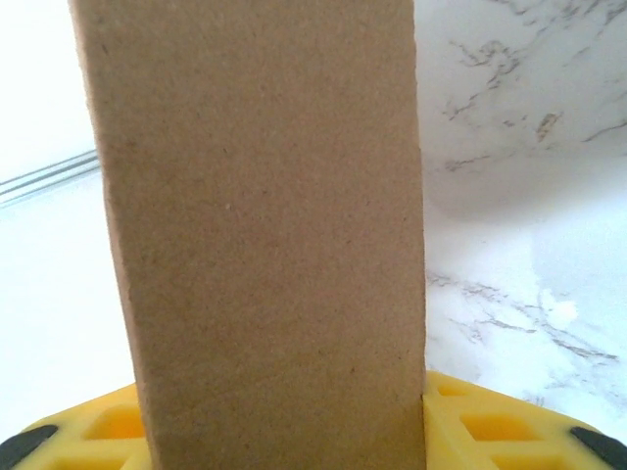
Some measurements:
is point 427,211 closer than 110 millimeters to the camera
Answer yes or no. -> no
dist point 101,414 to point 427,211? -> 209 millimeters
Guess how far point 344,329 is from the lens. -> 68 millimeters
I need to know if point 597,101 is closer than 80 millimeters to the camera. Answer yes or no. -> no
